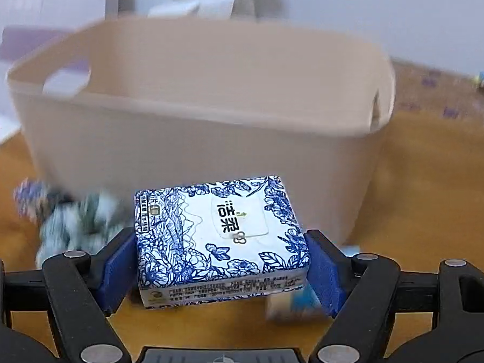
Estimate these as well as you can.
**How far should the jaws open to grab the blue-and-white tissue pack at <212, 242>?
1. 55 millimeters 2. 169 millimeters 3. 97 millimeters 4. 297 millimeters**
1.

**Please estimate how far the blue-and-white tissue pack at <212, 242> lies from the beige plastic bin at <239, 125>.
1. 49 millimeters 2. 101 millimeters**
2.

**The beige plastic bin at <239, 125> — depth?
1. 222 millimeters 2. 341 millimeters 3. 144 millimeters**
1.

